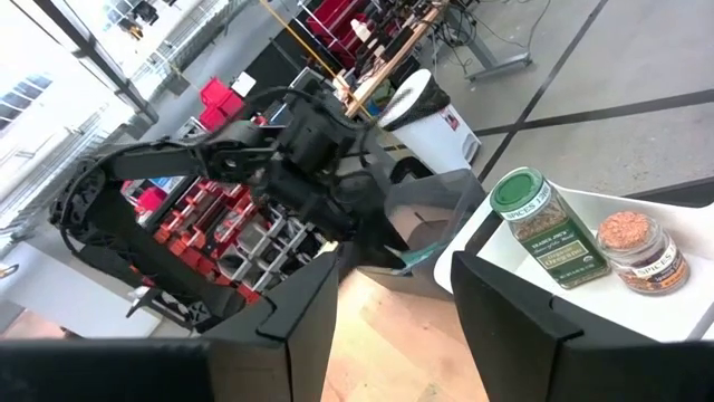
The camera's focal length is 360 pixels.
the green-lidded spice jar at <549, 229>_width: 4.5 cm
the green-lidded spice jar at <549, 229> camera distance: 27.5 cm
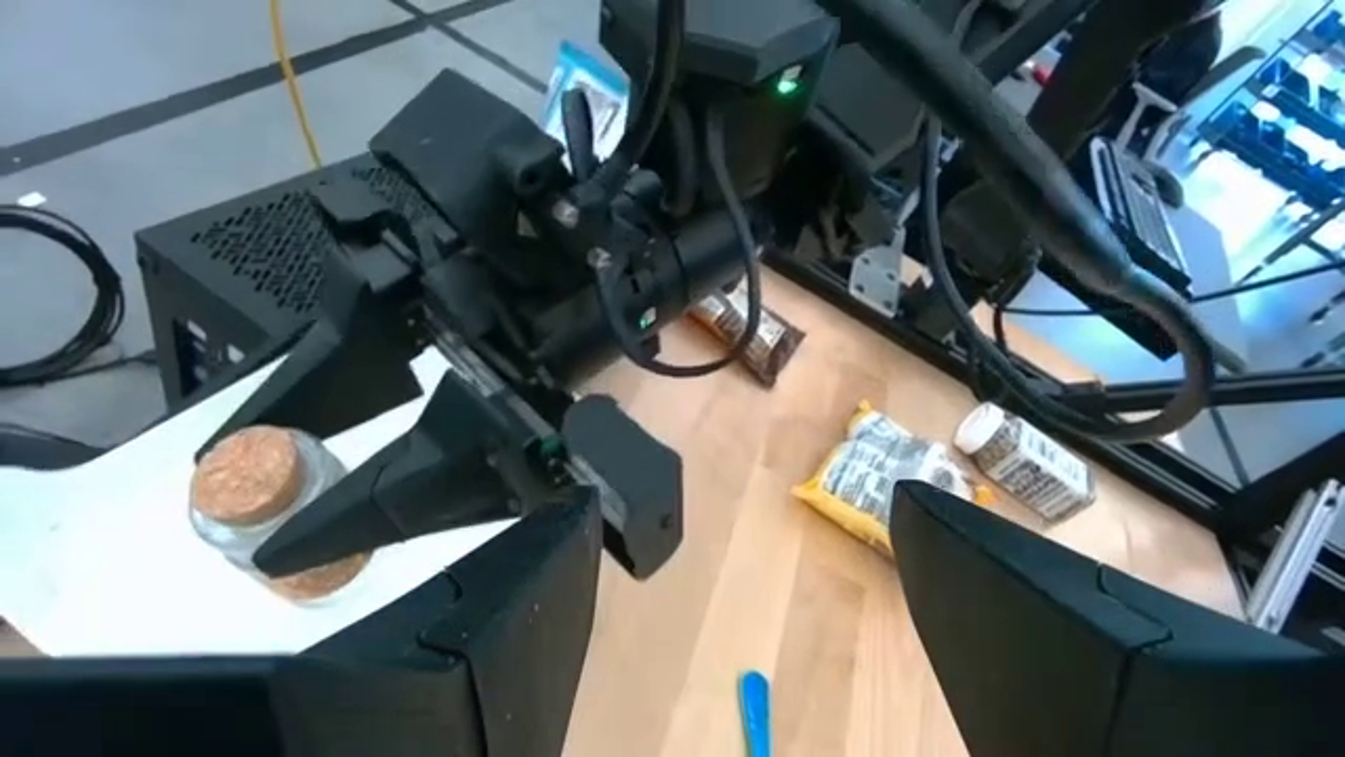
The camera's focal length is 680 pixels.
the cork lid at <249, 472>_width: 3.0 cm
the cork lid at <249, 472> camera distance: 18.8 cm
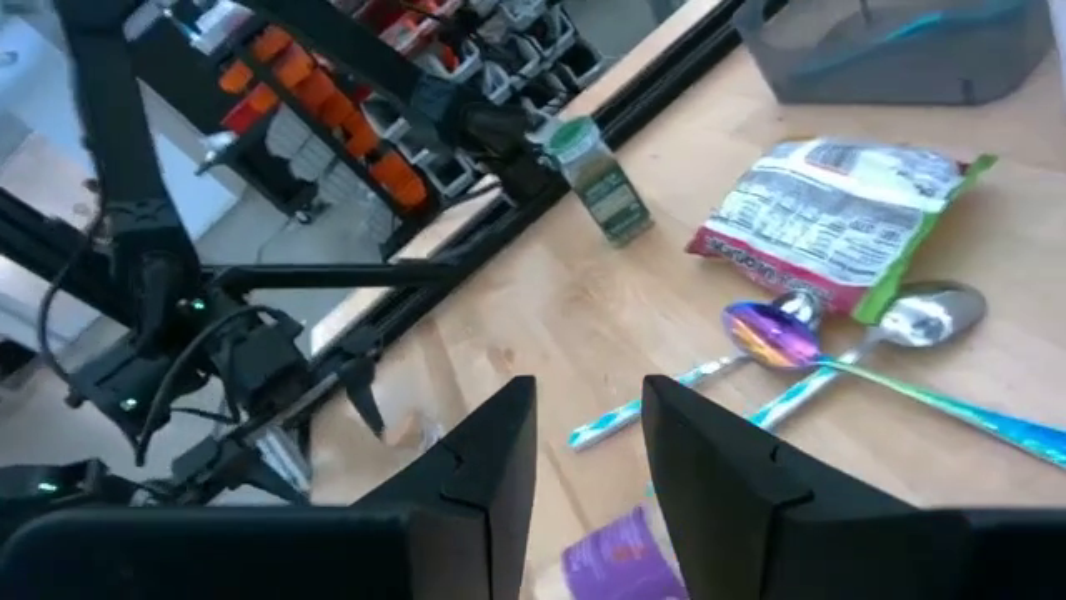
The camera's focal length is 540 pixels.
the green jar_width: 3.8 cm
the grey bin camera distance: 37.3 cm
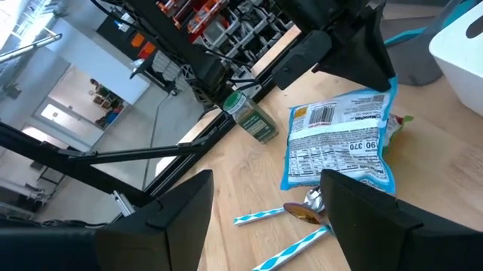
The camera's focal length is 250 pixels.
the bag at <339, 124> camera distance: 26.4 cm
